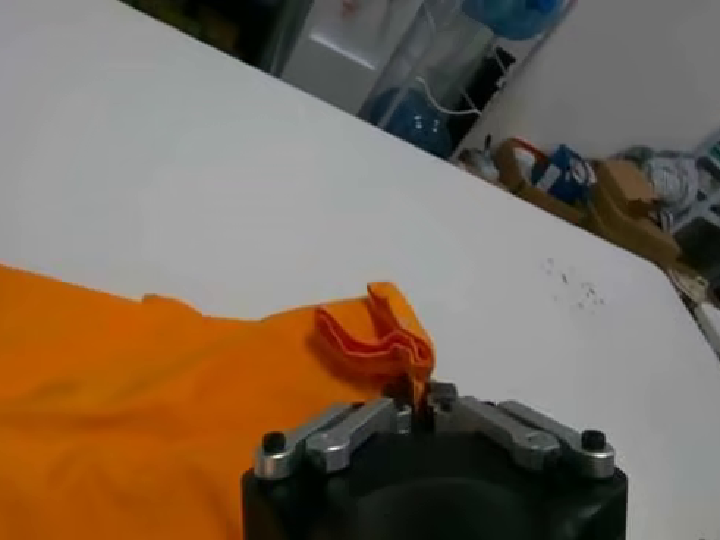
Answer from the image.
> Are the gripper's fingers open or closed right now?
Closed on the cloth
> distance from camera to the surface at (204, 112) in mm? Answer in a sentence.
In camera coordinates, the surface at (204, 112) has a depth of 462 mm.
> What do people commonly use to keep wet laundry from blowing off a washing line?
Clothes pegs
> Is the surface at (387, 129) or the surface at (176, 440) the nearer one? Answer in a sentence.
Between the surface at (387, 129) and the surface at (176, 440), the lens is nearest to the surface at (176, 440).
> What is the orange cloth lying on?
A white tabletop
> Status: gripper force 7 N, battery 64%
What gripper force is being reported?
The reported gripper force is 7 N.
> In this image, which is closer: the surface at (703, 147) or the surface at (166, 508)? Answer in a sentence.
Comparing how far the surface at (703, 147) and the surface at (166, 508) are from the camera, the nearer is the surface at (166, 508).
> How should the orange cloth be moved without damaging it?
Lift it slowly with a firm but gentle grip so the fabric doesn't tear or snag.
